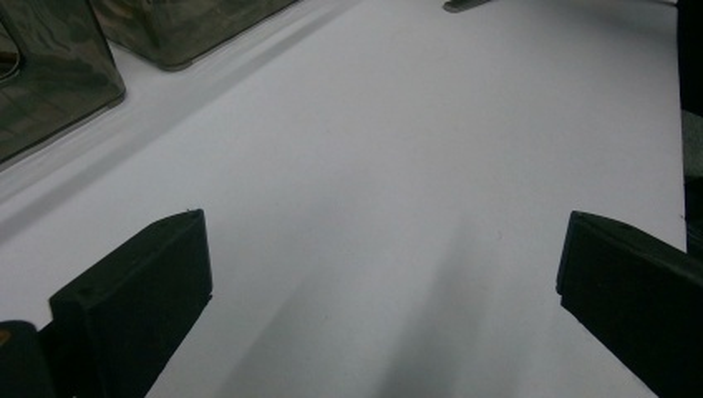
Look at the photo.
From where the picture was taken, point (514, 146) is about 7.6 inches away.
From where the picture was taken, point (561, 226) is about 6.5 inches away.
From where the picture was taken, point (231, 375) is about 4.4 inches away.
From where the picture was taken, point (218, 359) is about 4.5 inches away.
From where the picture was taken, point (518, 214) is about 6.5 inches away.
